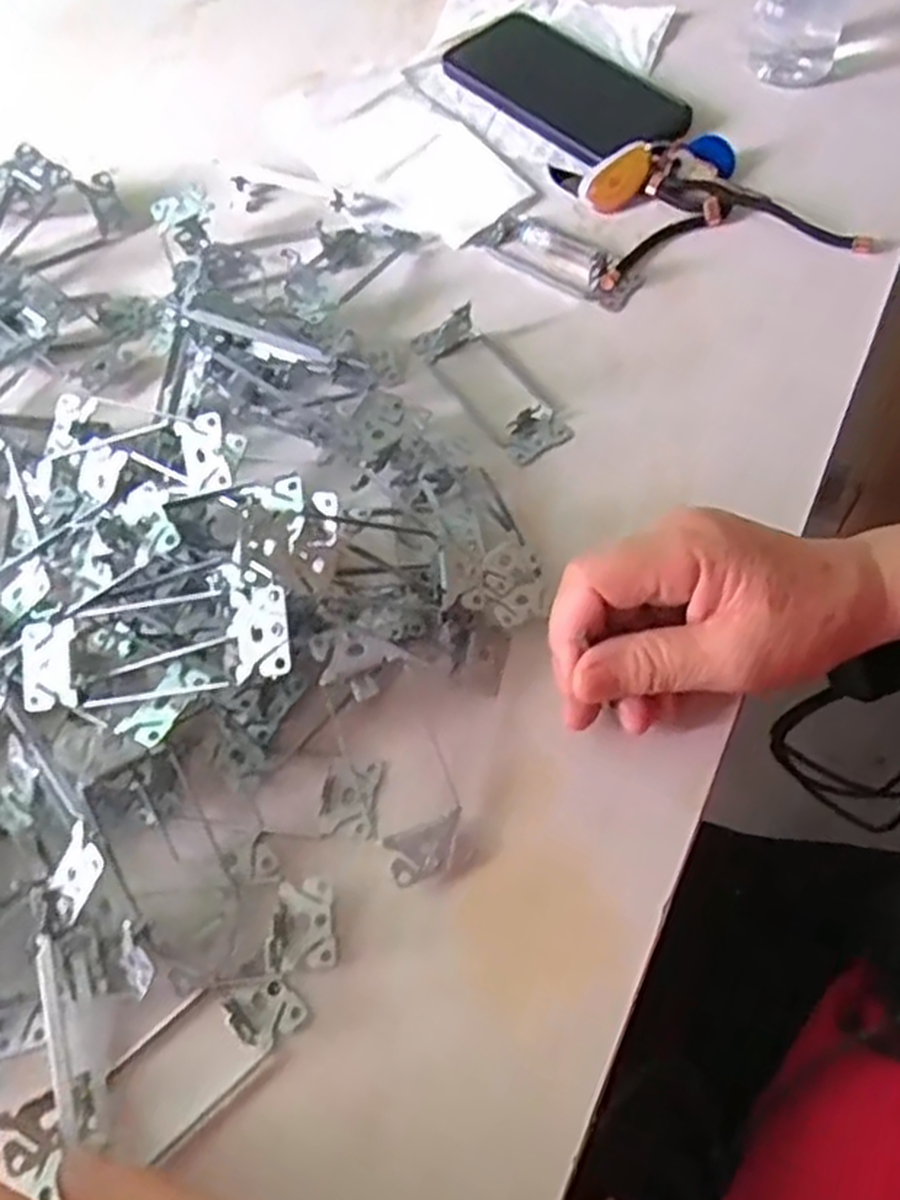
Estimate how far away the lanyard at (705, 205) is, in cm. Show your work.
Opposite edges: (596, 285), (880, 242)
Actual size ≈ 16.9 cm
Apparent size = sqrt((880 - 596)^2 + (285 - 242)^2) = 287 px
Focal length ≈ 910 px
Distance from the camera = focal length * actual size / apparent size = 910 * 16.9 / 287 = 53.6 cm
